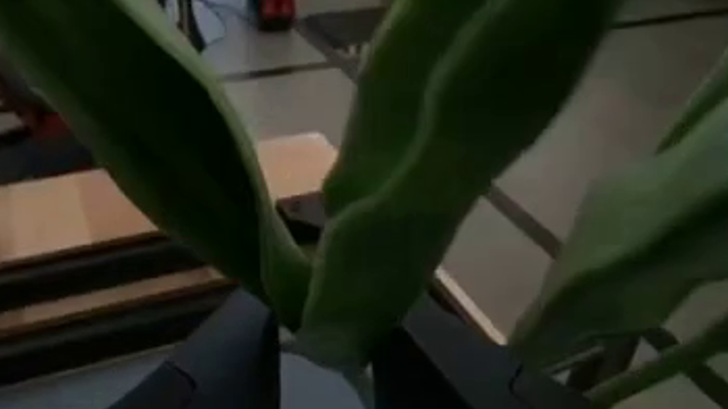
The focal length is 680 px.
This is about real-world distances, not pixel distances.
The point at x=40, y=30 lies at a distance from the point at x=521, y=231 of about 74.6 inches.
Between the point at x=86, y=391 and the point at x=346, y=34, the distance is 110.2 inches.
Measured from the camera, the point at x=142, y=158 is 2.9 inches away.
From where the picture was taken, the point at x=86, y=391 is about 12.3 inches away.
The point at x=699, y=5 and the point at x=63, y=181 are 147.7 inches apart.
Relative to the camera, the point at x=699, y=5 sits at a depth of 140.7 inches.
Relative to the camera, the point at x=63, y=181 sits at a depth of 18.0 inches.
